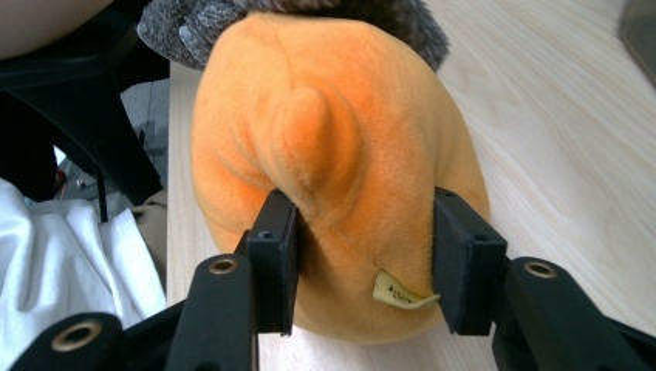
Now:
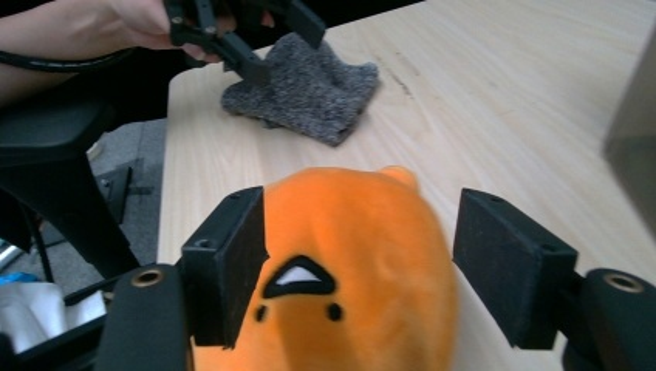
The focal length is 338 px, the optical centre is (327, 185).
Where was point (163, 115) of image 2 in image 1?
[167, 75]
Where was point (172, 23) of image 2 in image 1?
out of view
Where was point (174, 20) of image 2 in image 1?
out of view
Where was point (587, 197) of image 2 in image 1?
[596, 74]
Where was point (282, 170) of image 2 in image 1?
hidden
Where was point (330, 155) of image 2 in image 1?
hidden
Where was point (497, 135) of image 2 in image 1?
[504, 28]
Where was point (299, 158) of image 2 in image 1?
hidden
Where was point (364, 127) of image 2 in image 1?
hidden
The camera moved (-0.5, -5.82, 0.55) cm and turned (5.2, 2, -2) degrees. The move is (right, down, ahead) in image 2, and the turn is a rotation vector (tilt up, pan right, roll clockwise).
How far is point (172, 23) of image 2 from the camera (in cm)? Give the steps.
Same point in image 1: out of view, so can't triangulate
Estimated depth ≈ 24.0 cm
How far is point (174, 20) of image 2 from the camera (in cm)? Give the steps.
Same point in image 1: out of view, so can't triangulate
Estimated depth ≈ 24.0 cm
